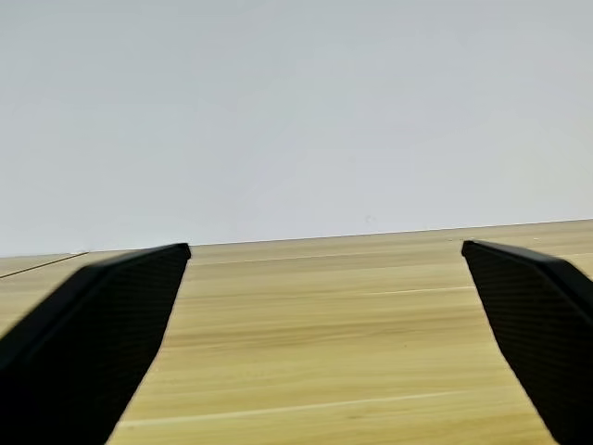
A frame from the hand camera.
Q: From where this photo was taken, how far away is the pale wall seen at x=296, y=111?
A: approximately 0.581 m
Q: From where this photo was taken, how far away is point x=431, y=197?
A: approximately 0.633 m
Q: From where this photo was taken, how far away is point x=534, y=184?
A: approximately 0.632 m
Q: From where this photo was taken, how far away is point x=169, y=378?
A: approximately 0.250 m
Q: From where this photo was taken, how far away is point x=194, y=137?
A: approximately 0.583 m
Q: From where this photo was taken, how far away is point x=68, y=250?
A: approximately 0.618 m
